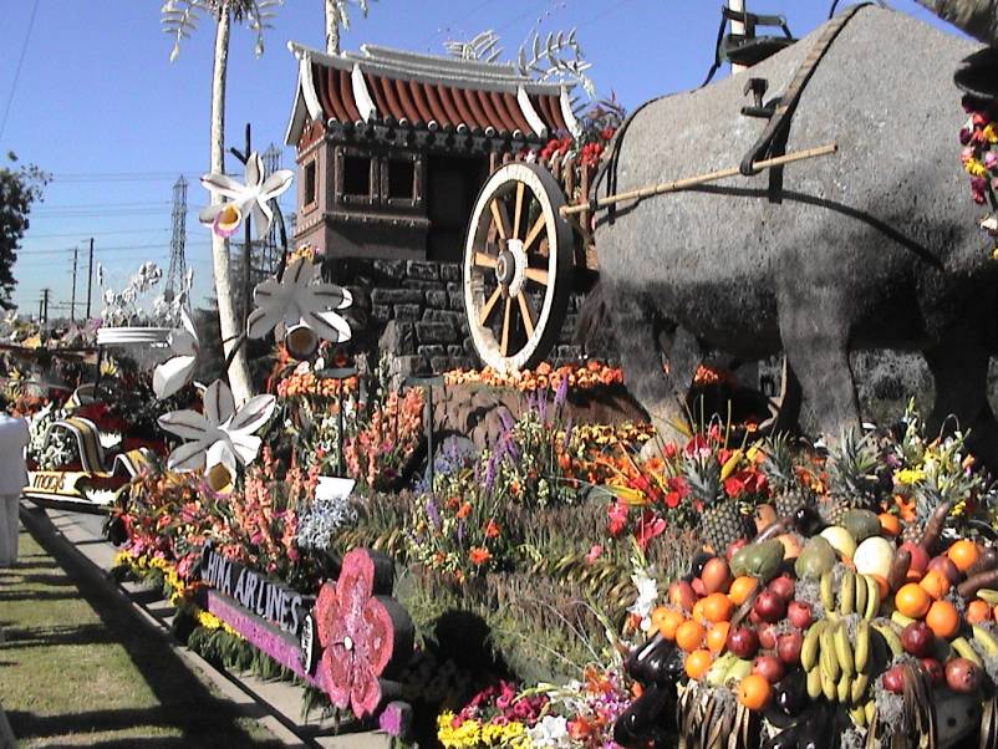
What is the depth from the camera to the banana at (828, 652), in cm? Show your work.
Opposite edges: (828, 624), (833, 681)
True size across the line of sight ≈ 11.9 cm
Size in the image = √((833 - 828)² + (681 - 624)²) = 57 px
Focal length ≈ 1070 px
Distance from the camera = focal length × true size / size in the image = 1070 × 11.9 / 57 = 223.4 cm
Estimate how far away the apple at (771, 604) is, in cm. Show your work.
Opposite edges: (752, 606), (786, 606)
True size across the line of sight ≈ 7.4 cm
Size in the image = 786 - 752 = 34 px
Distance from the camera = focal length × true size / size in the image = 1070 × 7.4 / 34 = 232.9 cm
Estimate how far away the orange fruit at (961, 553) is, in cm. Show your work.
Opposite edges: (952, 563), (976, 543)
True size across the line of sight ≈ 7.1 cm
Size in the image = √((976 - 952)² + (563 - 543)²) = 31 px
Distance from the camera = focal length × true size / size in the image = 1070 × 7.1 / 31 = 245.1 cm
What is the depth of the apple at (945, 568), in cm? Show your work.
Opposite edges: (931, 560), (961, 577)
True size across the line of sight ≈ 7.8 cm
Size in the image = √((961 - 931)² + (577 - 560)²) = 34 px
Distance from the camera = focal length × true size / size in the image = 1070 × 7.8 / 34 = 245.5 cm
